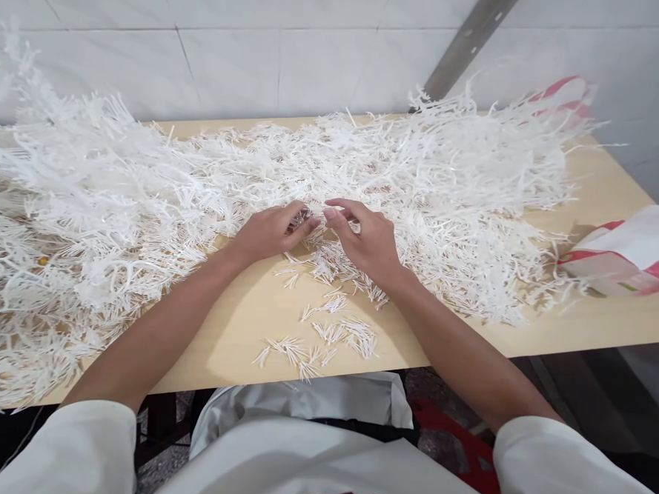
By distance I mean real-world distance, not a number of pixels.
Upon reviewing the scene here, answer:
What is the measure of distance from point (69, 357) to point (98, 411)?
5.59 inches

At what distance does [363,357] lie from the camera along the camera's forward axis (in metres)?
0.308

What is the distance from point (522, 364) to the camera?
4.022 ft

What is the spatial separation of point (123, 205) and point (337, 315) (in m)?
0.305

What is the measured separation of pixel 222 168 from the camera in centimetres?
32.0

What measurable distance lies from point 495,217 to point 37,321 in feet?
2.320

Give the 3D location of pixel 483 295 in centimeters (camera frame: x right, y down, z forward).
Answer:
(20.8, 9.2, 37.6)

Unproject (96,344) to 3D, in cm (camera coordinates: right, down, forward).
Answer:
(-29.2, 16.3, 23.5)

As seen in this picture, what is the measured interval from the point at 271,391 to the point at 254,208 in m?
0.373

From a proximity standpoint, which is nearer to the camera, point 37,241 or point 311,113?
point 37,241

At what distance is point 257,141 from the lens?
426 mm

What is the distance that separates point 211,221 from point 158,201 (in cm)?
9.3

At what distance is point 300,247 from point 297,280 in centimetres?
6.6

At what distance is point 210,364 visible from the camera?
10.34 inches

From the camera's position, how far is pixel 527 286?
418mm

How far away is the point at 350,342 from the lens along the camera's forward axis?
12.22 inches

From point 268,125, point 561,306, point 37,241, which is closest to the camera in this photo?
point 37,241

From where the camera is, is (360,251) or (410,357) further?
(410,357)

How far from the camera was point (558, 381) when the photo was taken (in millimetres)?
1248

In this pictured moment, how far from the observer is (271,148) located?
16.57 inches

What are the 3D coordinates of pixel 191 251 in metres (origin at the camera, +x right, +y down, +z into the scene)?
(-0.189, 0.009, 0.289)

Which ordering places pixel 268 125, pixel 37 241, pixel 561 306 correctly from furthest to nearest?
pixel 268 125, pixel 561 306, pixel 37 241
